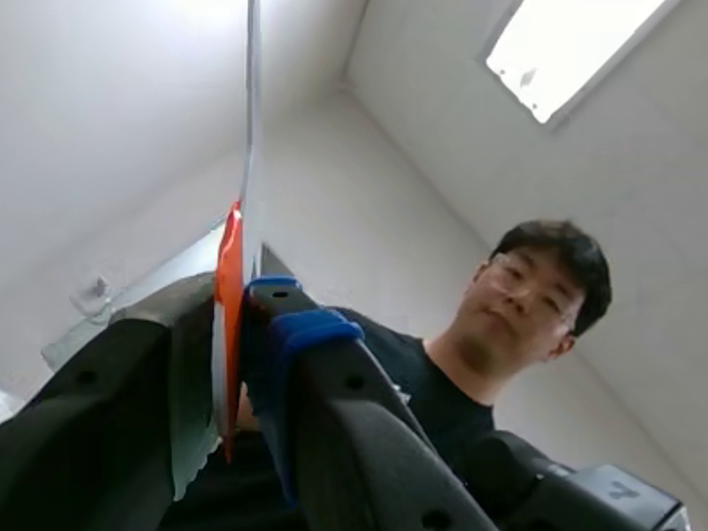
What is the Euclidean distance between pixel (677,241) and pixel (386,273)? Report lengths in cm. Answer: 105 cm
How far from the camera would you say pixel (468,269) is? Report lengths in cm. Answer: 275 cm
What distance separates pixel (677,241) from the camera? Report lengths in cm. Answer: 195 cm
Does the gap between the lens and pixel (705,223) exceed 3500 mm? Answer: no
